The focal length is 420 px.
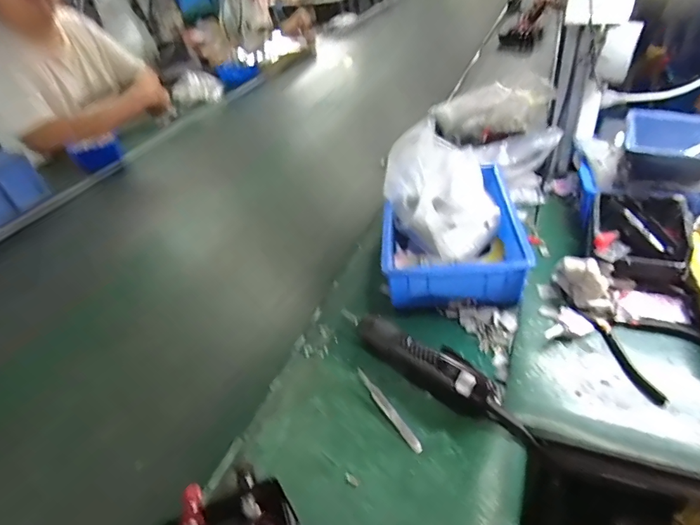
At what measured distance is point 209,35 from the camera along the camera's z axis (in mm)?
1989

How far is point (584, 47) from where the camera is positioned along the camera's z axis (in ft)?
1.950

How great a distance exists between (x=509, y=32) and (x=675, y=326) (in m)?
1.390

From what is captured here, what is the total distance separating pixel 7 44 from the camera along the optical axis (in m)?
1.252

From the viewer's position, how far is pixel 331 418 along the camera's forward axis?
1.632ft

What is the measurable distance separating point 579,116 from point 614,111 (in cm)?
8.8

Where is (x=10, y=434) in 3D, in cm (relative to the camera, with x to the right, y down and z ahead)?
(-70.1, 35.7, 93.7)

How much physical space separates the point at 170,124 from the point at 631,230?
1.377 metres

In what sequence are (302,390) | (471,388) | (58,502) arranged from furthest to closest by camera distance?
(58,502) → (302,390) → (471,388)

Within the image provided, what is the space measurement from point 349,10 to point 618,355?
93.46 inches

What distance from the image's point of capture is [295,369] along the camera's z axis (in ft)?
1.845

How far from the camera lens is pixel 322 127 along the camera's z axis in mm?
1992

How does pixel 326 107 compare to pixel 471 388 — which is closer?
pixel 471 388

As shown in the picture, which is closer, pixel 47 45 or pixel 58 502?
pixel 58 502

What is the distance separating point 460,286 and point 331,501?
305mm

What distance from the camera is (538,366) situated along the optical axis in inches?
19.32

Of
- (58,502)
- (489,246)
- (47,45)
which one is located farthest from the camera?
(47,45)

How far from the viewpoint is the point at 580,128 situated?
0.696 metres

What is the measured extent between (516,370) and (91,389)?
1.055 m

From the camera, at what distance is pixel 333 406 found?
511 millimetres

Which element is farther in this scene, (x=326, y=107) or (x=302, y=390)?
(x=326, y=107)

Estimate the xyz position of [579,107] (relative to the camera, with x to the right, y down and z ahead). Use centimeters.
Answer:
(38.4, -25.8, 67.3)

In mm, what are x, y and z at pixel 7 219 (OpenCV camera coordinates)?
(-763, -97, 1014)
